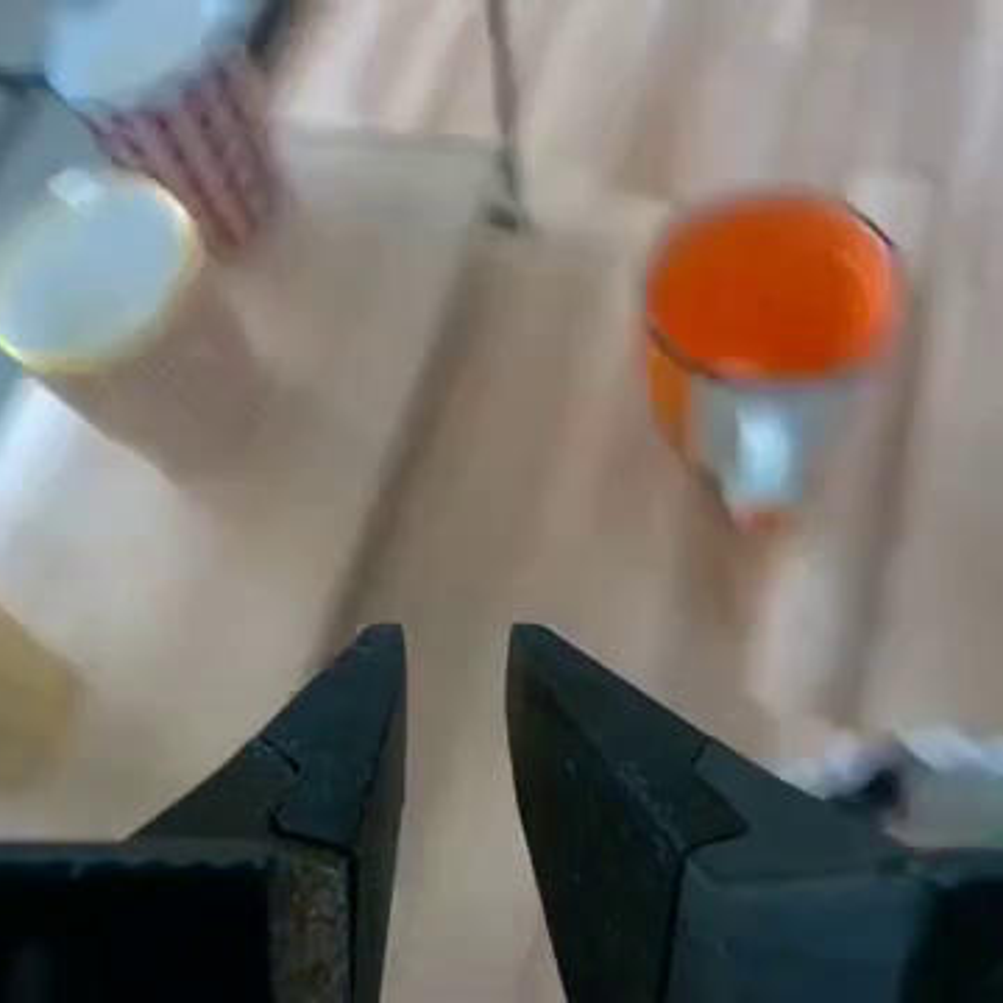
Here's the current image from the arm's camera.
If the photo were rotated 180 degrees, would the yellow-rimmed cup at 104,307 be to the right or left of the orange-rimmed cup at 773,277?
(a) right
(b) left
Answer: a
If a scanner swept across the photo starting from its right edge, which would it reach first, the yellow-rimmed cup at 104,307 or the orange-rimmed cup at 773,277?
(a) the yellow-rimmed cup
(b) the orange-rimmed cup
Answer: b
